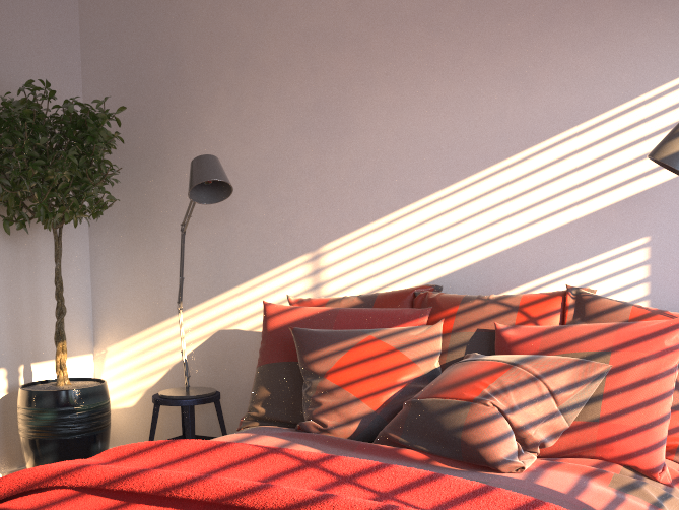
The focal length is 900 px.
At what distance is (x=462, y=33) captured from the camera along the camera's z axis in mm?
3963

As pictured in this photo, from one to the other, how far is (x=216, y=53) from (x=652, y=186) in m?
2.28

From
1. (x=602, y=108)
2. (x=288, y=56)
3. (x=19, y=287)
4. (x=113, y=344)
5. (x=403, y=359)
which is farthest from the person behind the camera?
(x=113, y=344)

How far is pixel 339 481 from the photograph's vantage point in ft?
7.68

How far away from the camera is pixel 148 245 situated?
492 cm

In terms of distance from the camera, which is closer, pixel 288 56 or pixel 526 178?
pixel 526 178

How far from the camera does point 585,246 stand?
3.70 m

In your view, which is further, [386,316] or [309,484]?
[386,316]

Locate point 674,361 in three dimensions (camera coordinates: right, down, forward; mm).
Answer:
(1128, 356, 2972)

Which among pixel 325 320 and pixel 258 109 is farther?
pixel 258 109

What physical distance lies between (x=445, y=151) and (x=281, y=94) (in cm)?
92

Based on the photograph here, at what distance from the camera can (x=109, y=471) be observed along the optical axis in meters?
2.35

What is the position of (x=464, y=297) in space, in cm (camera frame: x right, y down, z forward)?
(52, 18, 372)

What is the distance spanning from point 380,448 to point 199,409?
201cm

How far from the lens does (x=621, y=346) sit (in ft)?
9.92

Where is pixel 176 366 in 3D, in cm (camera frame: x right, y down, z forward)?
(-88, 60, 485)

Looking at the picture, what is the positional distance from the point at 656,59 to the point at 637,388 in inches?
54.8

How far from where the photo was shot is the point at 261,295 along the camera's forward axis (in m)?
4.55

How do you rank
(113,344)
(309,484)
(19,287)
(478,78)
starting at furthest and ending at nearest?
(113,344) → (19,287) → (478,78) → (309,484)

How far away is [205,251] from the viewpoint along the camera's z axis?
4.72 m

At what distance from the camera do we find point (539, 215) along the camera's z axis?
3.80 metres

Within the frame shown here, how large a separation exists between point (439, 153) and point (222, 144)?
1.21m

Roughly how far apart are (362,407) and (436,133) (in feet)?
4.60
